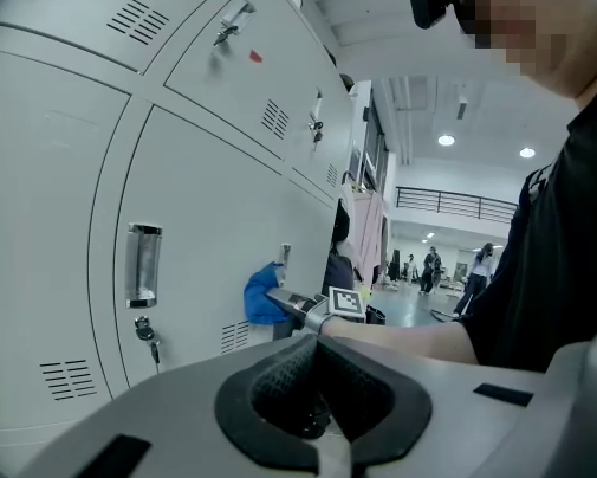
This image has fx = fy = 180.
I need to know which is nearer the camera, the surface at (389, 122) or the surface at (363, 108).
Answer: surface at (363, 108)
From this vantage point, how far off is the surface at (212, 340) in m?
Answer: 0.28
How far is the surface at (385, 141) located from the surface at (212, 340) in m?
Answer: 5.95
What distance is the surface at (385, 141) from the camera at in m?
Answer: 4.58
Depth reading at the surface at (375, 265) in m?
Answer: 1.20
